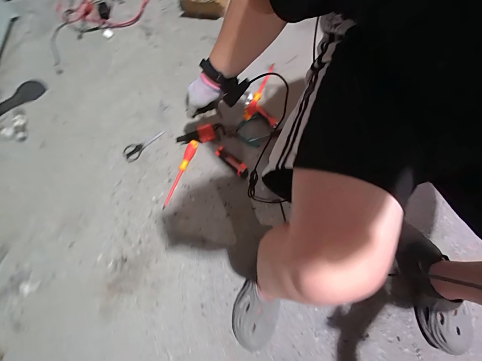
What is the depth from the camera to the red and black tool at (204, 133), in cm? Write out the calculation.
Edges: (176, 140), (225, 128)
True size parallel to the image plane ≈ 18.1 cm
Size in the image = √((225 − 176)² + (140 − 128)²) = 50 px
Focal length ≈ 250 px
Distance from the camera = focal length × true size / size in the image = 250 × 18.1 / 50 = 90.5 cm
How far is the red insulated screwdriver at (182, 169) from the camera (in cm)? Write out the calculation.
Edges: (193, 140), (166, 206)
True size parallel to the image plane ≈ 24.5 cm
Size in the image = √((193 − 166)² + (206 − 140)²) = 71 px
Distance from the camera = focal length × true size / size in the image = 250 × 24.5 / 71 = 86.3 cm
